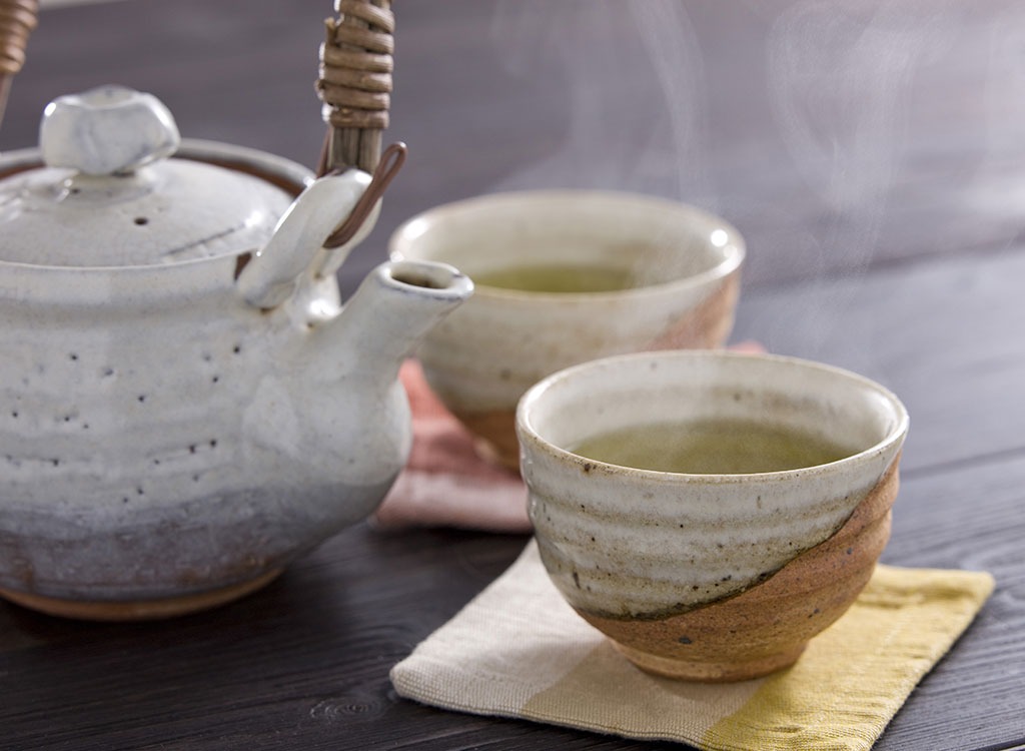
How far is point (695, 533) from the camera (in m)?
0.812
